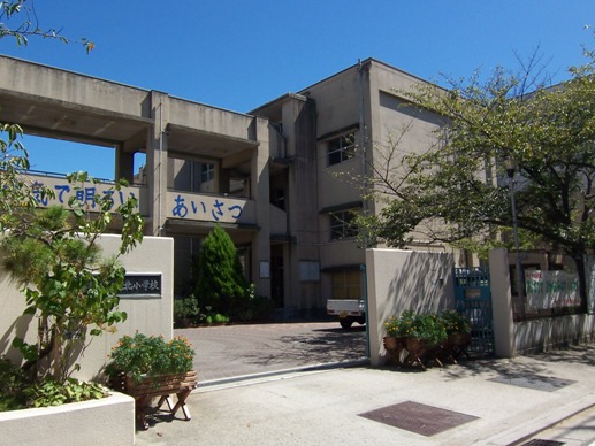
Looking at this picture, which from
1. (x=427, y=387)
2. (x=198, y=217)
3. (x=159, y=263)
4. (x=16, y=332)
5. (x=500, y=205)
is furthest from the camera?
(x=198, y=217)

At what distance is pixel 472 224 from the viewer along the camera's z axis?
14811mm

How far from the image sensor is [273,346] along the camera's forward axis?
1380cm

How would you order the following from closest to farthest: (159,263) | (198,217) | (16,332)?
(16,332), (159,263), (198,217)

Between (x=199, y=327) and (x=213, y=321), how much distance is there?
742 millimetres

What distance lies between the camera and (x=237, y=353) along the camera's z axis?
40.8 feet

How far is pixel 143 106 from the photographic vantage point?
21.6 m

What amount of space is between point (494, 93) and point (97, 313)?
497 inches

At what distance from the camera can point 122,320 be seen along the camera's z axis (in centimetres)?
584

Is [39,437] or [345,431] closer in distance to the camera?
[39,437]

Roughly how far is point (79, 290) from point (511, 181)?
11.0m

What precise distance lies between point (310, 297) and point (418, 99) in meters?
13.1

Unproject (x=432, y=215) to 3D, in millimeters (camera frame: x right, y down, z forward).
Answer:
(3781, -211, 14708)

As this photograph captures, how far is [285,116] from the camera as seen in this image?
2749 cm

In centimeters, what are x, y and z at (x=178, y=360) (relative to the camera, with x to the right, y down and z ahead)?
(-141, 163, 615)

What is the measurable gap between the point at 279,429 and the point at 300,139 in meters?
22.0

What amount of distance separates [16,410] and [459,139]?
12.2 m

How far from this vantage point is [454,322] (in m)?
10.6

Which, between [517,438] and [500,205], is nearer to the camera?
[517,438]

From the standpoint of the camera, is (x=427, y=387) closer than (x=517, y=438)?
No

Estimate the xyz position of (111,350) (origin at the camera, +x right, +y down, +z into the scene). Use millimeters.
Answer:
(-2346, 1599, 6499)

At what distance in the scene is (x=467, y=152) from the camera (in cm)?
1417

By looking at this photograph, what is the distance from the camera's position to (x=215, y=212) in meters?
23.2
